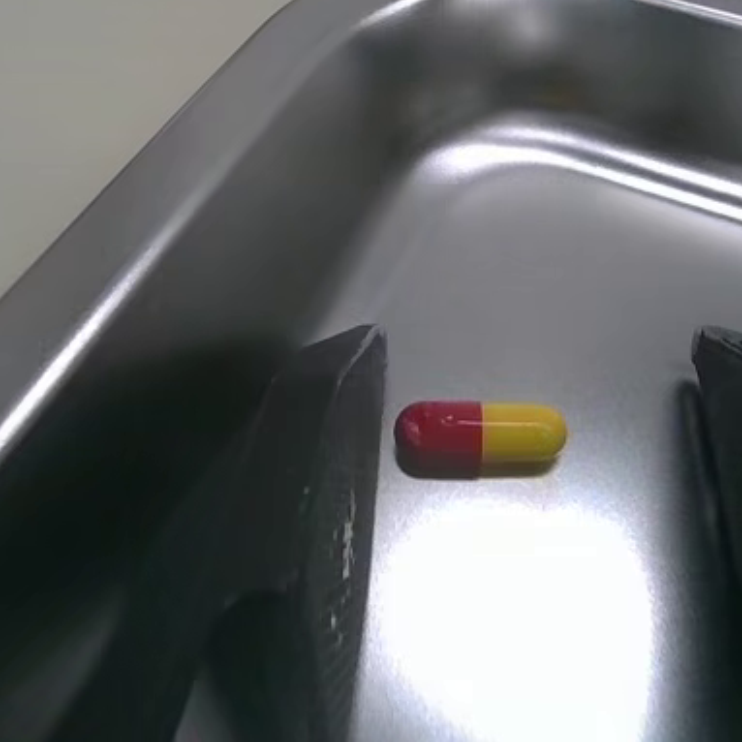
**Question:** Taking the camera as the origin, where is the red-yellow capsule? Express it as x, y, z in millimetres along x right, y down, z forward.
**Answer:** (-3, 19, 91)

